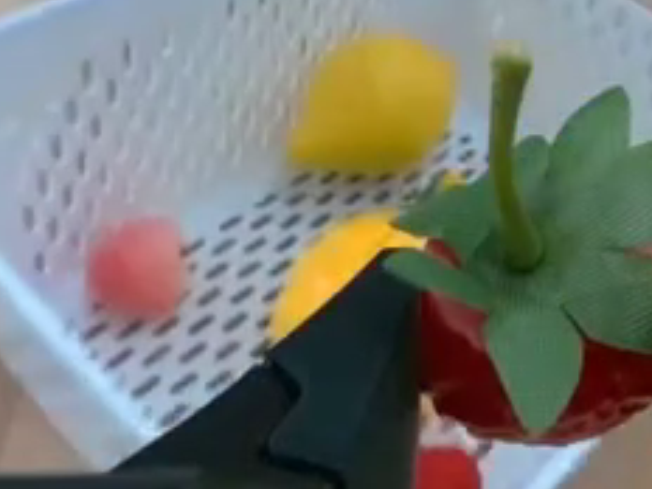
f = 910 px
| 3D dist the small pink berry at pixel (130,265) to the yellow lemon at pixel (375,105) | 0.083 metres. |
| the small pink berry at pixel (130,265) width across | 0.024 metres. |
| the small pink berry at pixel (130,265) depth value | 0.239 metres. |
